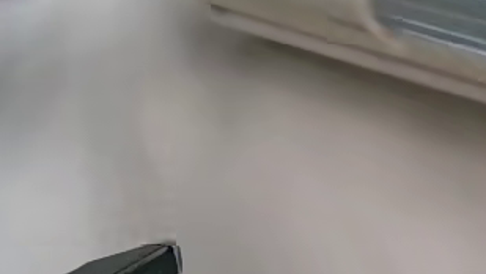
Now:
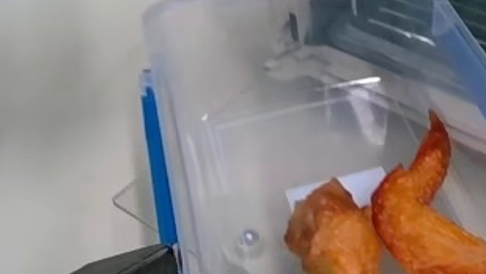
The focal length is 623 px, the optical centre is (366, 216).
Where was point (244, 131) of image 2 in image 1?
[166, 153]
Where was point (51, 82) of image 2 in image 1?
out of view
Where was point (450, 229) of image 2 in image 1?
moved
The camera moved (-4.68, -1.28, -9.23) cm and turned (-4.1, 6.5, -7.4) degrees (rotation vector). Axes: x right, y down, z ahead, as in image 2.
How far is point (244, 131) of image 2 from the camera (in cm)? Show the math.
Match in image 1: (166, 153)
Lens distortion: small
With the camera's turn undone = (166, 153) rotated by (4.1, -6.5, 7.4) degrees = (96, 72)
Disparity in x = 96 − 244 = -148 px
Pixels from centre = 96 − 366 = -270 px
Depth = (focal length × move right − pixels from centre × move ahead) / disparity = (623 × (-4.68) − (-270) × (-9.23)) / (-148) = (-2915.64 − 2492.1) / (-148) = -5407.74 / (-148) = 36.5 cm
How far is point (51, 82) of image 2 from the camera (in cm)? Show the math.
Match in image 1: out of view, so can't triangulate
Depth by eye ≈ 39.3 cm
